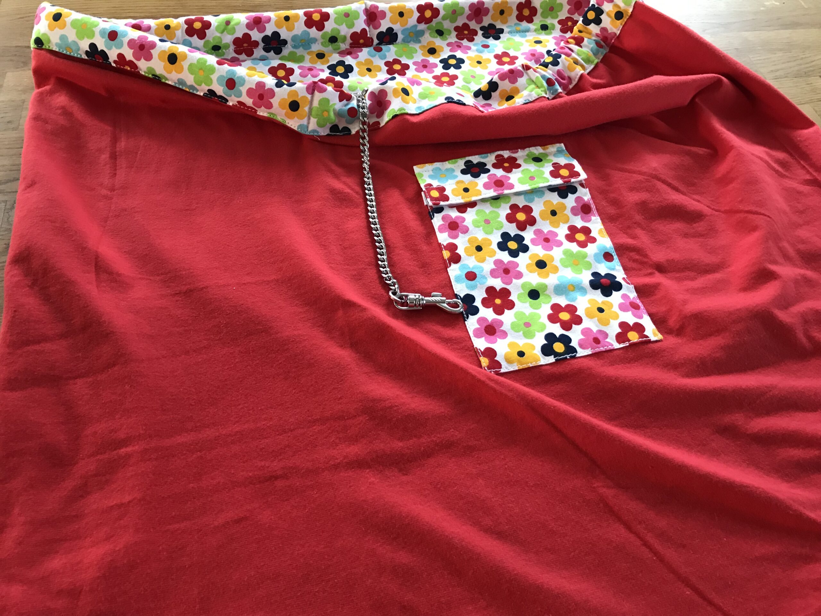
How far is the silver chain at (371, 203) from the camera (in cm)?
55.3
